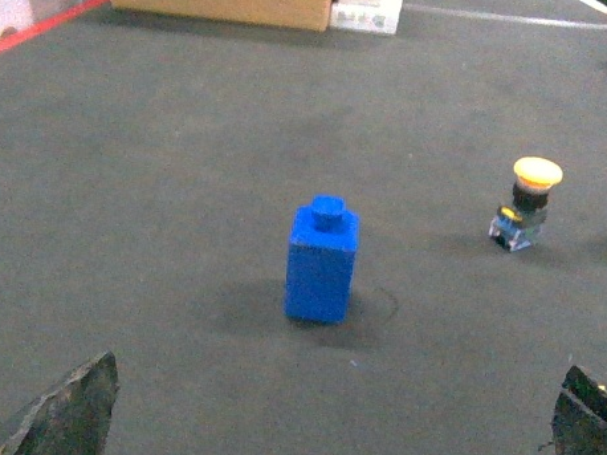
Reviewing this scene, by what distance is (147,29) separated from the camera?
104.3 cm

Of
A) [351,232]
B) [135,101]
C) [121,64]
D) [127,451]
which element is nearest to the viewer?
[127,451]

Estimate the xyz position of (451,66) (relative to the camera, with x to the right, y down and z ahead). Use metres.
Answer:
(0.266, -0.288, 0.993)

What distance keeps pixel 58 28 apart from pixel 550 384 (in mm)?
1017

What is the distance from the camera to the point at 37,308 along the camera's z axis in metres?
0.39

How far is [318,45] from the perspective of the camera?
1039mm

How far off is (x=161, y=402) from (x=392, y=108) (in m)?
0.59

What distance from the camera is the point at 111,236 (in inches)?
18.57

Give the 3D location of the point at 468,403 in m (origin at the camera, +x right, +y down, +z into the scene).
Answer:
(0.108, 0.116, 0.347)

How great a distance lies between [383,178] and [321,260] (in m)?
0.26

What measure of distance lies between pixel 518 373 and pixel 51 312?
1.116 feet

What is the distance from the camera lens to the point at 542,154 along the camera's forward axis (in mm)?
695

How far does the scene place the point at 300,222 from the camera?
0.38 meters

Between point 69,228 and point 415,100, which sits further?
point 415,100

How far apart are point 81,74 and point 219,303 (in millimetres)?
568

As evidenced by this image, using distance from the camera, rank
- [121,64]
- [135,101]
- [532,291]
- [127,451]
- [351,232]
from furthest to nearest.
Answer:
1. [121,64]
2. [135,101]
3. [532,291]
4. [351,232]
5. [127,451]

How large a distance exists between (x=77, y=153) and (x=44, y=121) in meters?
0.11

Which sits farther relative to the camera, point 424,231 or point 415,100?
point 415,100

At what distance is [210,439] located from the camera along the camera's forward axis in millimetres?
311

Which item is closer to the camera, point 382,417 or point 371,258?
point 382,417

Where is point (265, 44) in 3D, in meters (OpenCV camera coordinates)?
(-0.071, -0.340, 1.023)

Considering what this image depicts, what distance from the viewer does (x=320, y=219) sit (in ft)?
1.20

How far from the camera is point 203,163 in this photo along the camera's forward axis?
23.69 inches
